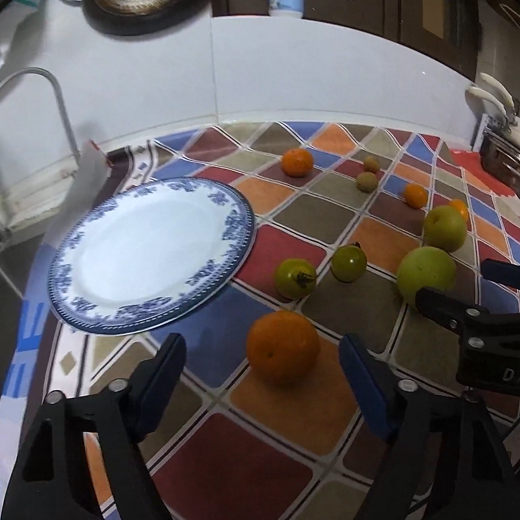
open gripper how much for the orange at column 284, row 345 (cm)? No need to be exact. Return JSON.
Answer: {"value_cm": 4}
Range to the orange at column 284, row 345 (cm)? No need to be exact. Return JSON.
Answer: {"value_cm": 12}
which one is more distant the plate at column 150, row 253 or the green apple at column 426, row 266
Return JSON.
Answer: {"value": "plate"}
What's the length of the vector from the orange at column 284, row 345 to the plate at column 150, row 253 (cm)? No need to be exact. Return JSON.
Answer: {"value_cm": 15}
